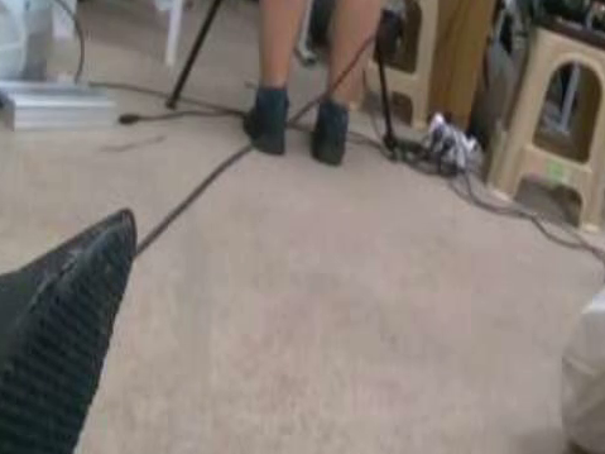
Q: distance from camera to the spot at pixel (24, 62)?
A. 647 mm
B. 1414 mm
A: B
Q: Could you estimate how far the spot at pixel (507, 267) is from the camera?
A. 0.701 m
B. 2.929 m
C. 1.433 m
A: C
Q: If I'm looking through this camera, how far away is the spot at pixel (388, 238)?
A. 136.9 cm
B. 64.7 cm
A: A
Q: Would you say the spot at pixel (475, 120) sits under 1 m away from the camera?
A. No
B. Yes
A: A
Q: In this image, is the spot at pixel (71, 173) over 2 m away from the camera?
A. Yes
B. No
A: B
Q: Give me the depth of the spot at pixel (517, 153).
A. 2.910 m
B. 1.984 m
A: B
